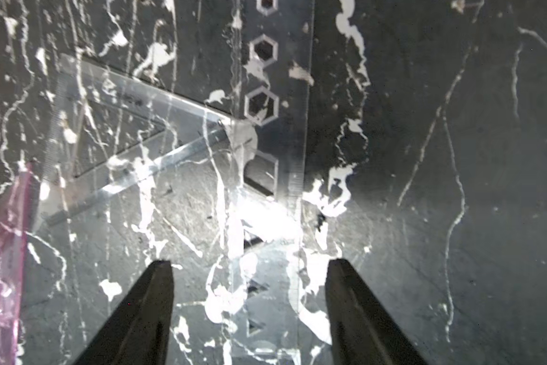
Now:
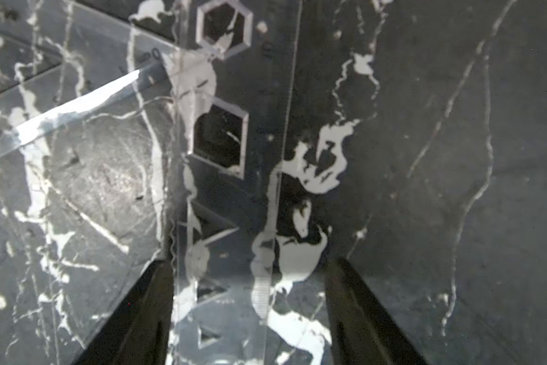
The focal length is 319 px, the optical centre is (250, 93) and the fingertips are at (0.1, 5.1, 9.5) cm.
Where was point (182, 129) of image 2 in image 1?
[236, 170]
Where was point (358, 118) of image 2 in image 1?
[355, 162]
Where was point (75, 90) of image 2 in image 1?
[172, 146]
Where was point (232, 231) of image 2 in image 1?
[271, 243]
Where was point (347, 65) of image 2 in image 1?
[344, 126]
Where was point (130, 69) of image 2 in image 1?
[204, 132]
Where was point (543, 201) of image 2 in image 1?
[514, 227]
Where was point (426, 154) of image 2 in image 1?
[410, 188]
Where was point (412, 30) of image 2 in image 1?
[386, 102]
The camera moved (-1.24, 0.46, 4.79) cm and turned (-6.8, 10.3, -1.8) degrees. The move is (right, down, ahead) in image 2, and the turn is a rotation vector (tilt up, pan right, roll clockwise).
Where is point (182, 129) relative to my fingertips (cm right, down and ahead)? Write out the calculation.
Match in image 1: (236, 170)
Lens distortion: small
Corrected for the turn = (236, 170) rotated by (6.8, -10.3, 1.8) degrees = (176, 131)
Parallax in x = 176 - 182 = -6 px, too small to triangulate
Estimated depth ~ 9.2 cm
Right of the camera = (x - centre x) * depth / focal length = (182 - 250) * 9.2 / 319 = -2.0 cm
Down from the camera = (y - centre y) * depth / focal length = (129 - 93) * 9.2 / 319 = 1.0 cm
From the fingertips = (right, down, depth) - fingertips = (-2.0, 1.0, 9.2) - (0.1, 5.1, 9.5) = (-2.1, -4.1, -0.3) cm
Between the fingers? no
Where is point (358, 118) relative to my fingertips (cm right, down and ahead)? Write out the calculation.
Match in image 1: (355, 162)
Lens distortion: small
Corrected for the turn = (355, 162) rotated by (6.8, -10.3, 1.8) degrees = (292, 123)
Parallax in x = 292 - 358 = -66 px
Pixels from centre = 292 - 250 = 42 px
Depth = (focal length * move right - pixels from centre * move ahead) / parallax = (319 * (-1.24) - 42 * 4.79) / (-66) = (-395.56 - 201.18) / (-66) = -596.74 / (-66) = 9.0 cm
Right of the camera = (x - centre x) * depth / focal length = (358 - 250) * 9.0 / 319 = 3.0 cm
Down from the camera = (y - centre y) * depth / focal length = (118 - 93) * 9.0 / 319 = 0.7 cm
From the fingertips = (right, down, depth) - fingertips = (3.0, 0.7, 9.0) - (0.1, 5.1, 9.5) = (2.9, -4.4, -0.5) cm
Between the fingers? no
